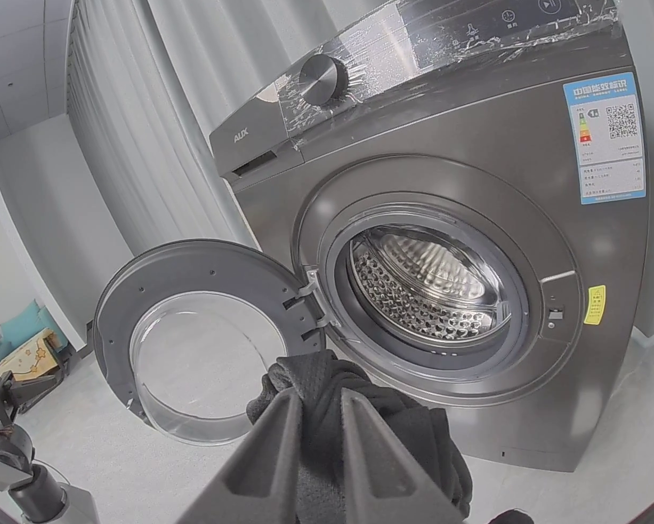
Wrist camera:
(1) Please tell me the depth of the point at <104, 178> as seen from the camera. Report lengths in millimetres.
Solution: 2631 mm
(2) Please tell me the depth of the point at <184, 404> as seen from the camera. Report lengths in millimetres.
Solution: 503 mm
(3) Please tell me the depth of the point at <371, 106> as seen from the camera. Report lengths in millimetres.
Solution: 271 mm
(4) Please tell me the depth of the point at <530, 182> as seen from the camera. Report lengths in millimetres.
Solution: 228 mm
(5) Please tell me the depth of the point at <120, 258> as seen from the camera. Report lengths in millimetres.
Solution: 3271 mm
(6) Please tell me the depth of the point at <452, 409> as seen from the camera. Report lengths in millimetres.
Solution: 480 mm
